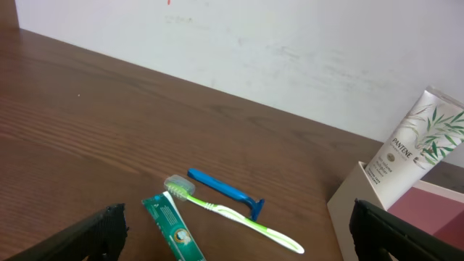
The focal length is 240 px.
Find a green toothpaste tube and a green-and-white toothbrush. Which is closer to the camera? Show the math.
Green toothpaste tube: at (160, 205), depth ≈ 27.0 cm
Green-and-white toothbrush: at (179, 187), depth ≈ 29.8 cm
Compare the depths: 27.0 < 29.8
Closer: green toothpaste tube
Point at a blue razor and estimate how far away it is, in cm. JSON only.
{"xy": [197, 175], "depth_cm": 32.7}
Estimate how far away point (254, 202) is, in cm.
31.3
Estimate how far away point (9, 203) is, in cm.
23.3
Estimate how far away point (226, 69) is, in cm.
58.6
